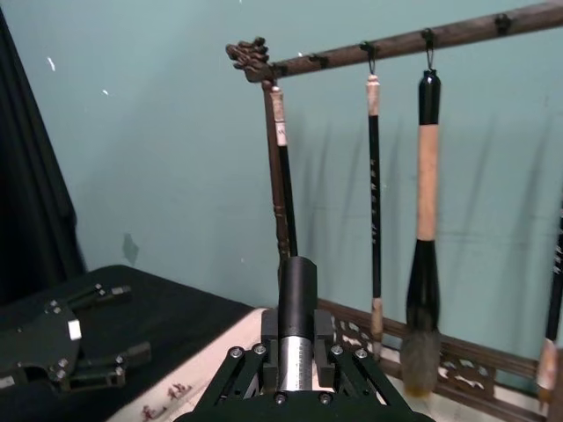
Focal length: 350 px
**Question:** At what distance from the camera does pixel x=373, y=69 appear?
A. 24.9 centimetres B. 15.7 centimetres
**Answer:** A.

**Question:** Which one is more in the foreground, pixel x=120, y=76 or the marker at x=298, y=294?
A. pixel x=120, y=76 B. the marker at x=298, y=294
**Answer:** B.

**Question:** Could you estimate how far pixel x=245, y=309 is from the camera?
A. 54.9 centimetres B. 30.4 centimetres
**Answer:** A.

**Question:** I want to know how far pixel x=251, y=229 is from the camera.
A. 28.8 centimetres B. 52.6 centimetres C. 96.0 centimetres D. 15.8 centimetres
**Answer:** B.

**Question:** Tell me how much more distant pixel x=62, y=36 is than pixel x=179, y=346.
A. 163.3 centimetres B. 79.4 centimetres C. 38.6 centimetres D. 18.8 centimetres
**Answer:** D.

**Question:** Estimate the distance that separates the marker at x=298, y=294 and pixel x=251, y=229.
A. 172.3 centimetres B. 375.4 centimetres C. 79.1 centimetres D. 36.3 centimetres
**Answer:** D.

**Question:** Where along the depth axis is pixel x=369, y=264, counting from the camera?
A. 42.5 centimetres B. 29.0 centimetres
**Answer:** A.

